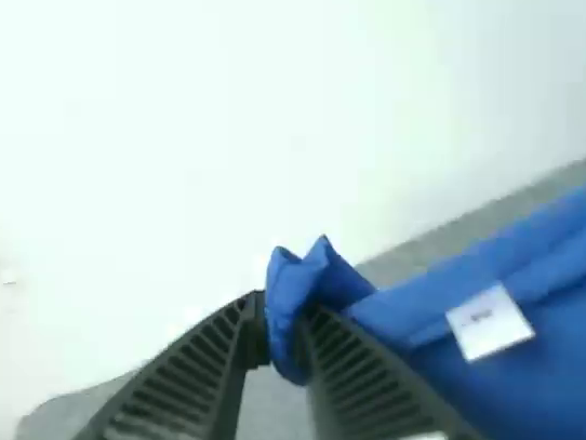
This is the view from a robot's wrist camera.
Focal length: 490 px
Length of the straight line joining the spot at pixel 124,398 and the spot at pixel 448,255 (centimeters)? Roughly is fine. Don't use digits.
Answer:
fifty-three centimetres
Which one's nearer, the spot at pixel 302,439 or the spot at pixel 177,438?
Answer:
the spot at pixel 177,438
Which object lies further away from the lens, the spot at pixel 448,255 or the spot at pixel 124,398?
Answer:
the spot at pixel 448,255
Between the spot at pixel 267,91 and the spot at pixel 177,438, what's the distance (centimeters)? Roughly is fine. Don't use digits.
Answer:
forty-seven centimetres
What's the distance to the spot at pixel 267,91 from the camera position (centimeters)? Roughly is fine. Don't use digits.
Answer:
fifty-two centimetres
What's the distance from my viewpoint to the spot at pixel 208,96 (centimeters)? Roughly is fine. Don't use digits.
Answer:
fifty-two centimetres
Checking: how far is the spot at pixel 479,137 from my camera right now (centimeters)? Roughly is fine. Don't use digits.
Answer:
fifty-eight centimetres
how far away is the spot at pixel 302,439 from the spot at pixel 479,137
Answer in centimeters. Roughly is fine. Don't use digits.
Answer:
thirty-nine centimetres
